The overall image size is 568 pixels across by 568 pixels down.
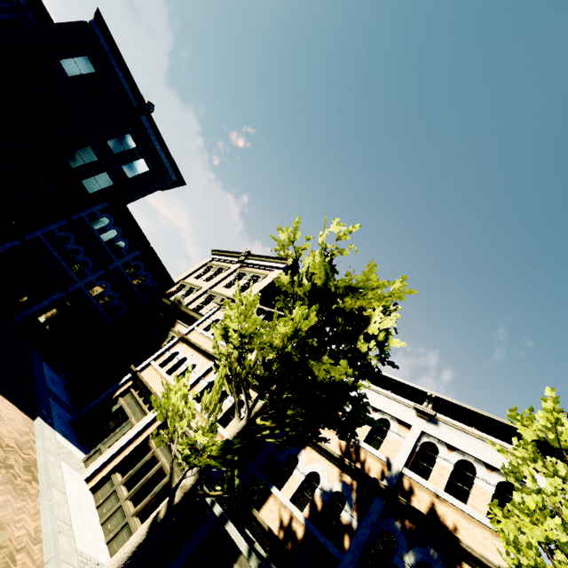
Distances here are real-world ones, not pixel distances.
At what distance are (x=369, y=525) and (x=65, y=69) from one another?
28.6m

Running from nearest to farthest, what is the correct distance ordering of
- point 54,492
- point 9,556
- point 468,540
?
point 9,556 → point 468,540 → point 54,492

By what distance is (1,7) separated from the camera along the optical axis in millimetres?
18906

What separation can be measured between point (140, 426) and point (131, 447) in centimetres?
76

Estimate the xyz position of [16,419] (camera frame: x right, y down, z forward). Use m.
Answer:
(-8.90, 4.50, 9.45)

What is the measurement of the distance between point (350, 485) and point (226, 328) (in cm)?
667

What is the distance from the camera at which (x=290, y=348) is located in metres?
6.26

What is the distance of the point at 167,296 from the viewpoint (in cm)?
2392

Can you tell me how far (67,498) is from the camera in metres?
8.23

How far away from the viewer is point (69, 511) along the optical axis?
7.85 m

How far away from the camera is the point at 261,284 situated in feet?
63.3

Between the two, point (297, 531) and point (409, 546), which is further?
point (297, 531)

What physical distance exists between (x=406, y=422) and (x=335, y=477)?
294 cm

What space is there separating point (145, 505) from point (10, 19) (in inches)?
1205

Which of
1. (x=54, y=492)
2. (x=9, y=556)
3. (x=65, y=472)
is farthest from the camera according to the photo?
(x=65, y=472)

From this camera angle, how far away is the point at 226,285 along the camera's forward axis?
21969 millimetres

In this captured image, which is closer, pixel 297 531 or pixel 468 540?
pixel 468 540

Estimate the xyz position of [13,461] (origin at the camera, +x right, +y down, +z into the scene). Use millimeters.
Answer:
(-7285, 4773, 7656)

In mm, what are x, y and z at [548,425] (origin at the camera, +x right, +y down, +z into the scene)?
(4136, 2210, 4434)

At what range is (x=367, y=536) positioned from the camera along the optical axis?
7434mm

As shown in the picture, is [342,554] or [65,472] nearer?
[342,554]

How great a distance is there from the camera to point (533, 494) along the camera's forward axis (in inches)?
161

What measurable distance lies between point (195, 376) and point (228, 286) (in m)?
9.98
